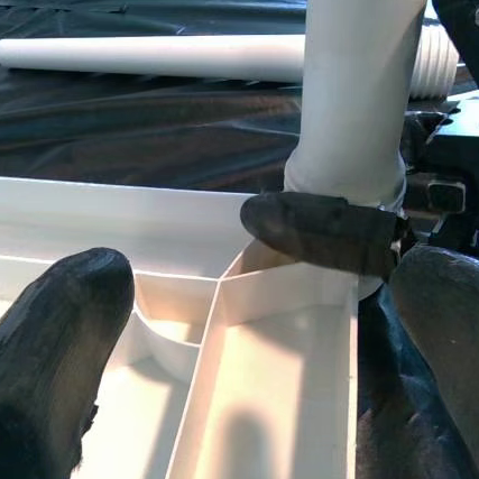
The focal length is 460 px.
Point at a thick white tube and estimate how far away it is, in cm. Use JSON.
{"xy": [366, 3], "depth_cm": 13.7}
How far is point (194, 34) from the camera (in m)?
0.456
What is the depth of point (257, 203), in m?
0.191
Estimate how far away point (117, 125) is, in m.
0.347
